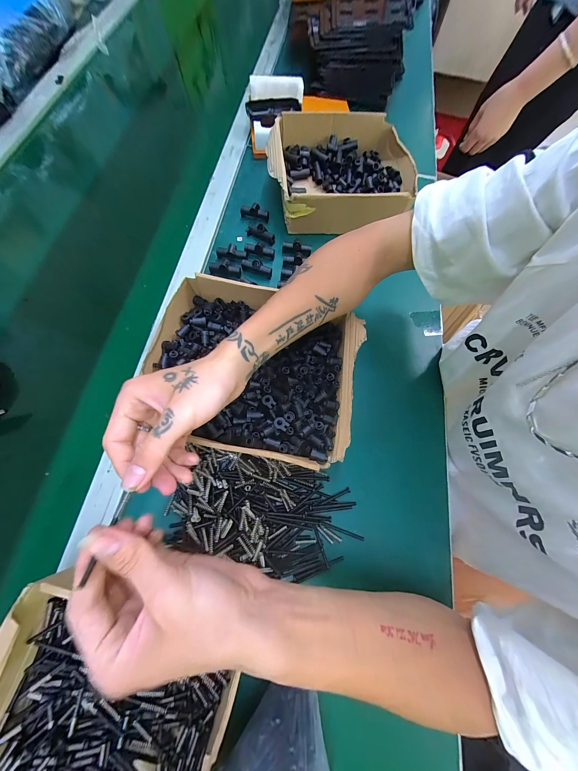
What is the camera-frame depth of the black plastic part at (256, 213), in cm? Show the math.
Edge pixels: (240, 209), (269, 216)
Physical span parallel to the image plane ≈ 5.3 cm
Apparent span = √((269 - 240)² + (216 - 209)²) = 30 px
Focal length ≈ 250 px
Distance from the camera = focal length × physical span / apparent span = 250 × 5.3 / 30 = 44.2 cm
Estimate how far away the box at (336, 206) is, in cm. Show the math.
Edge pixels: (267, 171), (417, 171)
Physical span parallel to the image plane ≈ 26.8 cm
Apparent span = 417 - 267 = 150 px
Distance from the camera = focal length × physical span / apparent span = 250 × 26.8 / 150 = 44.7 cm
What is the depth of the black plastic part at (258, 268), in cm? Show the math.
Edge pixels: (241, 262), (272, 272)
Physical span parallel to the image plane ≈ 5.3 cm
Apparent span = √((272 - 241)² + (272 - 262)²) = 33 px
Distance from the camera = focal length × physical span / apparent span = 250 × 5.3 / 33 = 40.2 cm
